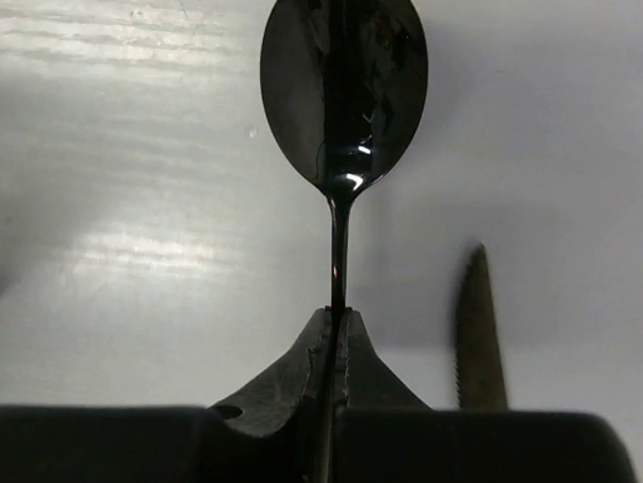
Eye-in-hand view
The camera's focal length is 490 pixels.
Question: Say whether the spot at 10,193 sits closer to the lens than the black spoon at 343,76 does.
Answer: No.

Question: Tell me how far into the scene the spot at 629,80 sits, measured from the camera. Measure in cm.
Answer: 14.3 cm.

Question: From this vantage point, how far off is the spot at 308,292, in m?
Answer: About 0.163 m.

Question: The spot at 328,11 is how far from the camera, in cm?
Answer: Its depth is about 10.7 cm.

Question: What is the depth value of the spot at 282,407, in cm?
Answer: That's 7.7 cm.

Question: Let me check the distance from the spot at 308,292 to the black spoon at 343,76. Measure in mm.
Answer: It comes to 74 mm.

